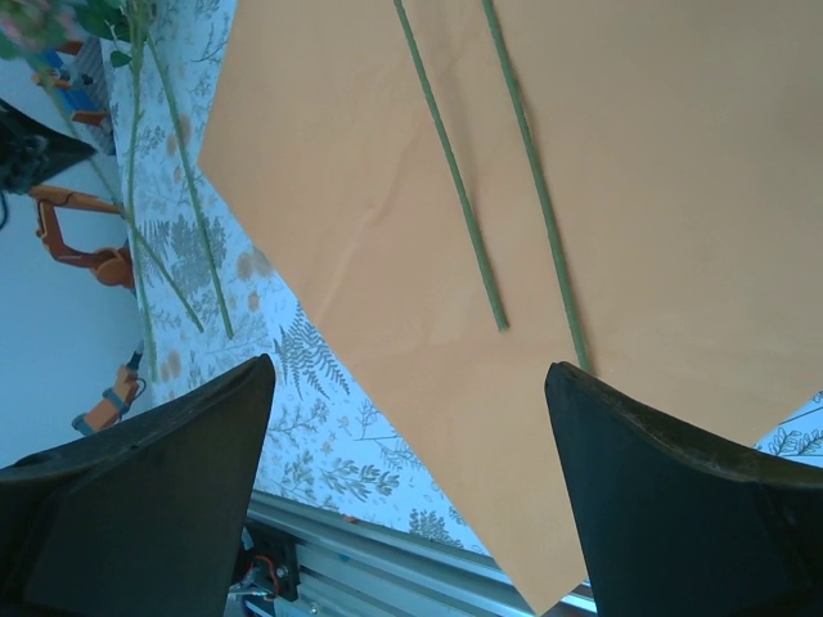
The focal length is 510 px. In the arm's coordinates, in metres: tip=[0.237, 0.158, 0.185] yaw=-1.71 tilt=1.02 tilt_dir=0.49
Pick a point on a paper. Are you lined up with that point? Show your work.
Paper: pixel (675, 109)
Spot straight below the gripper: (630, 318)
Offset right in the picture: about 0.019 m
Offset up in the picture: about 0.106 m
Picture right, in the arm's axes = (cos(yaw), sin(yaw)) = (cos(-1.71), sin(-1.71)) = (-0.139, -0.990)
Picture up, in the arm's axes = (-sin(yaw), cos(yaw)) = (0.990, -0.139)
Move = offset right * picture right + offset up * picture up = 0.019 * (-0.139, -0.990) + 0.106 * (0.990, -0.139) = (0.102, -0.034) m
New position = tip + move = (0.237, 0.158) + (0.102, -0.034) = (0.339, 0.124) m
Distance to move = sqrt(0.102^2 + (-0.034)^2) = 0.108 m
Lined up (within 0.02 m)? 0.108 >= 0.02, so no
